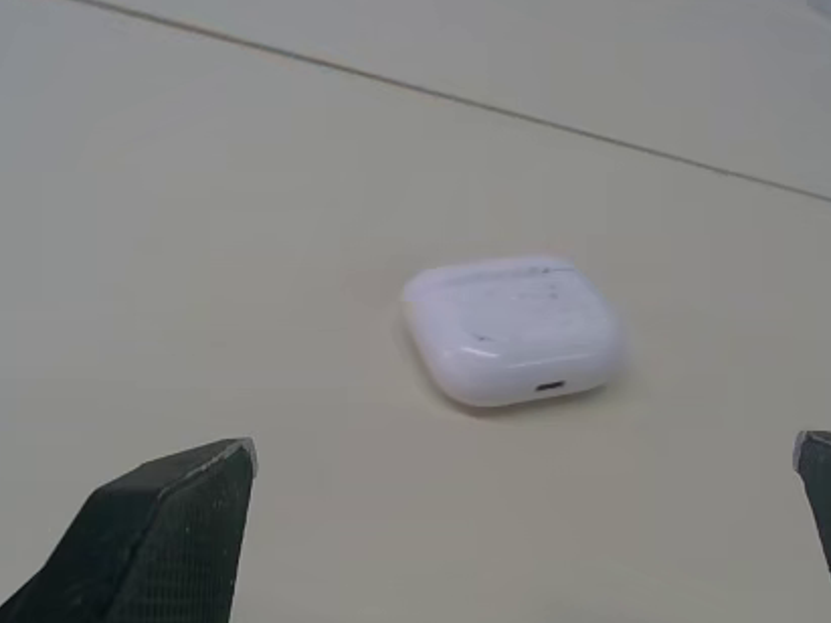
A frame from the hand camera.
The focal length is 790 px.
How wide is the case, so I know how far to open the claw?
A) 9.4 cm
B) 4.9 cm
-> B
